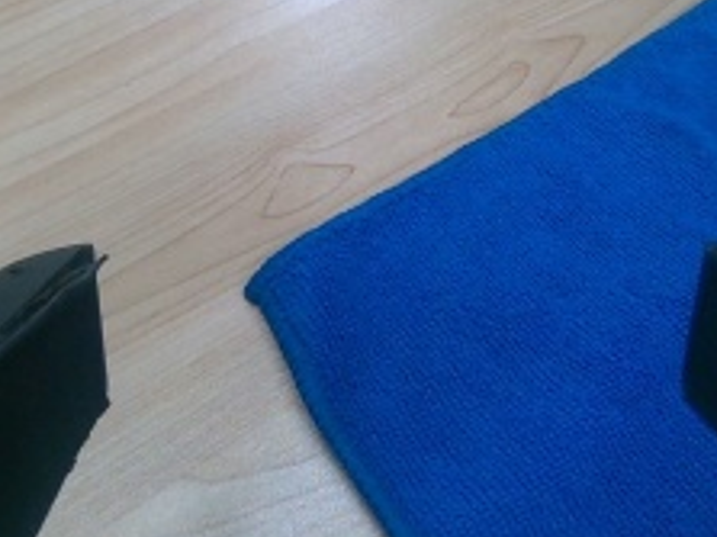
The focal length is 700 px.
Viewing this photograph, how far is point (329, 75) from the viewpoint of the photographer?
8.91 inches

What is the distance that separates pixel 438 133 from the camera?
216 mm

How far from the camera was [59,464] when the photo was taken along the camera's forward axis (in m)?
0.08

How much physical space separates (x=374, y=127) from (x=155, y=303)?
8.6 cm

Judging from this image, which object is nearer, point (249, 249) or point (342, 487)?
point (342, 487)

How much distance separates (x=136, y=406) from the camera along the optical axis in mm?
168

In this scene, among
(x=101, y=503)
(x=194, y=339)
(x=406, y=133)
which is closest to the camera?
(x=101, y=503)

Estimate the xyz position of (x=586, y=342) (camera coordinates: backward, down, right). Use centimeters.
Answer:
(-18.1, 1.9, 5.8)

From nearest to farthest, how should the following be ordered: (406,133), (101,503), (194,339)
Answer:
(101,503) < (194,339) < (406,133)

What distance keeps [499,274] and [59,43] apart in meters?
0.16

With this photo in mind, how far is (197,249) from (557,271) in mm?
98

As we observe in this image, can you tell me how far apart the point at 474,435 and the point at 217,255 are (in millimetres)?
82

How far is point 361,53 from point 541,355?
117 millimetres

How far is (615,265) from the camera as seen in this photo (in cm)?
19.2

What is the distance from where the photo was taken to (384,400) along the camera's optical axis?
0.17m

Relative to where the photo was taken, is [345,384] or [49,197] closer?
[345,384]

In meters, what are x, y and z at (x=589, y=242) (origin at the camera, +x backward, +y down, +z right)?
(-0.196, -0.007, 0.063)

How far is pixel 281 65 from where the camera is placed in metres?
0.23

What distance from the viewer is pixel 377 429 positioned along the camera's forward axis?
0.17 metres

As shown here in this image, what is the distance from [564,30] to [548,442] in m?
0.15

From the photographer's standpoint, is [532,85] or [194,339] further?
[532,85]

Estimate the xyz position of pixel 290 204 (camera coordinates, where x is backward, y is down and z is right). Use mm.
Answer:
(-200, -19, -20)

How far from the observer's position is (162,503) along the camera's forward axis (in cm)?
15.7
